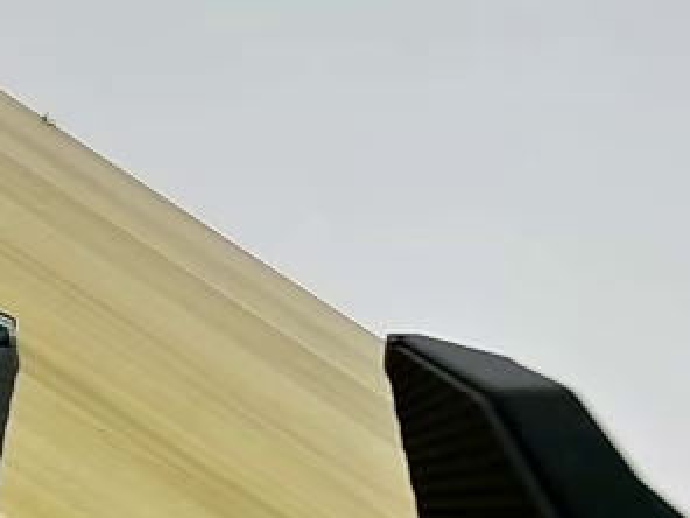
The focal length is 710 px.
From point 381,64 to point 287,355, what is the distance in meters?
0.323

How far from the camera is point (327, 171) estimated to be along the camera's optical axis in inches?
29.03

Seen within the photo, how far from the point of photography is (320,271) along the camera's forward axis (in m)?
0.760

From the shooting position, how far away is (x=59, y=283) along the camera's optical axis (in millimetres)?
408

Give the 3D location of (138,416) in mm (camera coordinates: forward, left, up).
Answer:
(341, 103, -79)

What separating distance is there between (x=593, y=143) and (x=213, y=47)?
376 millimetres

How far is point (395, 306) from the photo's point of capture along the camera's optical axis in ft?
2.530

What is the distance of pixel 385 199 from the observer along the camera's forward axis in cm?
74.7

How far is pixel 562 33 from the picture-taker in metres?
0.716

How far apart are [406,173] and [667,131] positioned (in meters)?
0.236

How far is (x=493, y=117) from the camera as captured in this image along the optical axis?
733 mm

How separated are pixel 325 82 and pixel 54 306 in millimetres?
416

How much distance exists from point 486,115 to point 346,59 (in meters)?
0.146

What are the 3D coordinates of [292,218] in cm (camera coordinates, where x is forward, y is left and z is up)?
(74.6, 5.5, 4.3)

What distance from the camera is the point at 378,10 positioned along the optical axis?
70.5 cm

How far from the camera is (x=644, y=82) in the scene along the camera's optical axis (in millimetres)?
728

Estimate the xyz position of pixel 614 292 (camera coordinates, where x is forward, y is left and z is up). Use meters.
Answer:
(0.770, -0.261, -0.035)
